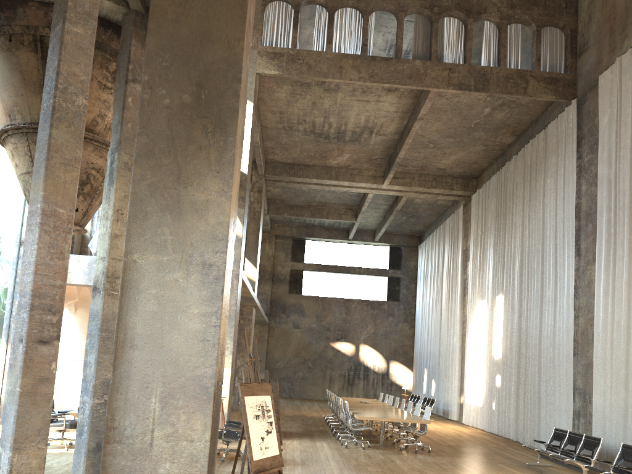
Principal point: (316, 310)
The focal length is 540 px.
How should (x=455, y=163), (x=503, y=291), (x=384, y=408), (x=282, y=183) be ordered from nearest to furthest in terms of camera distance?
(x=384, y=408) < (x=503, y=291) < (x=455, y=163) < (x=282, y=183)

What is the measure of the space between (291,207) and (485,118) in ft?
38.5

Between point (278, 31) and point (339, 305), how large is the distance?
17510 millimetres

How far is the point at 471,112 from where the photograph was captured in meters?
15.6

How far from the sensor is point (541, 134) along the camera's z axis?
49.2 feet

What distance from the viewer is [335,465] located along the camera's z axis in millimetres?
9870

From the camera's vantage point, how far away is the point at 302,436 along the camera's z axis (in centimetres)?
1374

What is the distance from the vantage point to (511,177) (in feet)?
55.8

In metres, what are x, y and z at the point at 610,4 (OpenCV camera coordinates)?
(6.66, -6.91, 12.26)

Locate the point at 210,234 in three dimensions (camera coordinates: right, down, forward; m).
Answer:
(-1.13, -0.81, 5.84)

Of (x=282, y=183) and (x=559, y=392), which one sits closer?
(x=559, y=392)

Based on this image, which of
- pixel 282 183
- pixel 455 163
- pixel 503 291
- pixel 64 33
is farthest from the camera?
pixel 282 183

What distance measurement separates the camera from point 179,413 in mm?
5634

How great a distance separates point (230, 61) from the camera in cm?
605

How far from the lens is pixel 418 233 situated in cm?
2954

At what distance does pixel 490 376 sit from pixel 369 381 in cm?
1225

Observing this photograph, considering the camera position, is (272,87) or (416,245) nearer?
(272,87)

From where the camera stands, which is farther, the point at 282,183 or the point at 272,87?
the point at 282,183

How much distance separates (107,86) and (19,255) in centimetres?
635

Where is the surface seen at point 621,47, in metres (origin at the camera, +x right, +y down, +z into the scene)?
(6.59, -5.67, 11.72)

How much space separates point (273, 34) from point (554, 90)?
7.17 metres

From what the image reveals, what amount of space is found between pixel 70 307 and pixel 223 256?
1065cm

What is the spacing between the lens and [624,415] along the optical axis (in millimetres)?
10369
